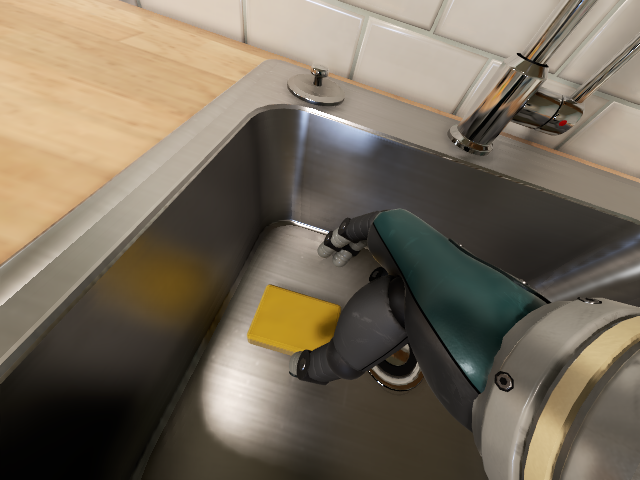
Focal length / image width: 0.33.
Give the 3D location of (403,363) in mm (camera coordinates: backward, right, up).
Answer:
(-282, 101, -150)

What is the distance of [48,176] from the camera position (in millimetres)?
140

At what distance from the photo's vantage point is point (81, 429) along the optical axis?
12.9 cm

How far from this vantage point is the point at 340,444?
229 millimetres

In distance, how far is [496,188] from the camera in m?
0.261

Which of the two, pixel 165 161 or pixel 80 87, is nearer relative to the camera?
pixel 165 161

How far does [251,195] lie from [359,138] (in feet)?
0.455

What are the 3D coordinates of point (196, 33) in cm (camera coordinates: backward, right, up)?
(-30.4, -16.2, 27.0)

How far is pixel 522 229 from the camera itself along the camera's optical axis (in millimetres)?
290

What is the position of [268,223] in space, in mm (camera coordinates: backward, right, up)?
(-357, -79, 25)

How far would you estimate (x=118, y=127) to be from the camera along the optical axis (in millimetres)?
176

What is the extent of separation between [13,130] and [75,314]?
14.8 centimetres

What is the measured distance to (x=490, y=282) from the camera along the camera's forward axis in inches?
2.81

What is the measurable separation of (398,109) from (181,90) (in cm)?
24.0

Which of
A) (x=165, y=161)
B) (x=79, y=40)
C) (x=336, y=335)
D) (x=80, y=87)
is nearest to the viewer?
(x=336, y=335)

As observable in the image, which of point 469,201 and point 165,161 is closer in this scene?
point 165,161

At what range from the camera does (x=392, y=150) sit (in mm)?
257

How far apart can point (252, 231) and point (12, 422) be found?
237 mm

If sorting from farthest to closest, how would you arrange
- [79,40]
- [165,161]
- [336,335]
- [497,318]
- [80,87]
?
[79,40] → [80,87] → [165,161] → [336,335] → [497,318]

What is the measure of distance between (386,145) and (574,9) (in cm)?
16.1

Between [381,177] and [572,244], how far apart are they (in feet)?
0.829

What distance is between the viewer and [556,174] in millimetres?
275

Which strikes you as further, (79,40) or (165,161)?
(79,40)
